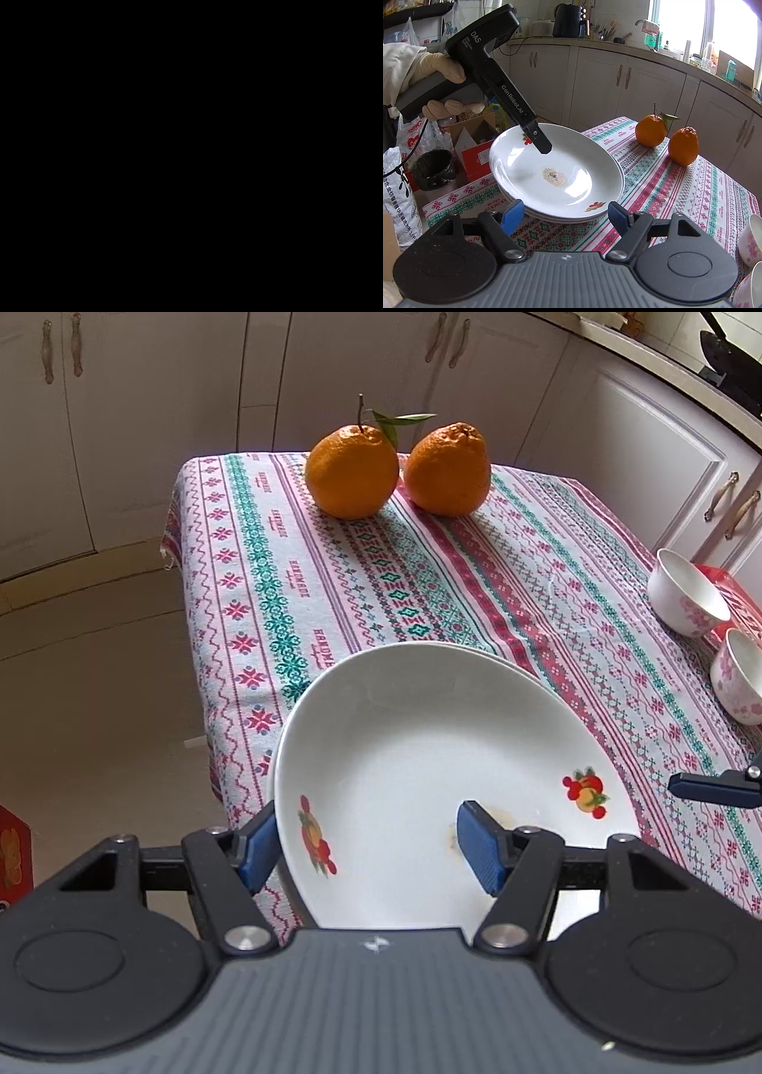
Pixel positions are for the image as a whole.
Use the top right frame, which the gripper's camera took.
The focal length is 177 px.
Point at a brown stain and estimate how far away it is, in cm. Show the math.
Pixel: (553, 176)
Opposite edges: (542, 171), (566, 183)
Size in the image = √((566 − 542)² + (183 − 171)²) = 27 px
Actual size ≈ 3.8 cm
Depth = focal length × actual size / size in the image = 177 × 3.8 / 27 = 24.9 cm
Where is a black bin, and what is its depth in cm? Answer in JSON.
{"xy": [434, 168], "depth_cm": 77.8}
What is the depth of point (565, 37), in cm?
109.8
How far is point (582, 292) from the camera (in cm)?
3.9
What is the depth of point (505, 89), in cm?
15.5
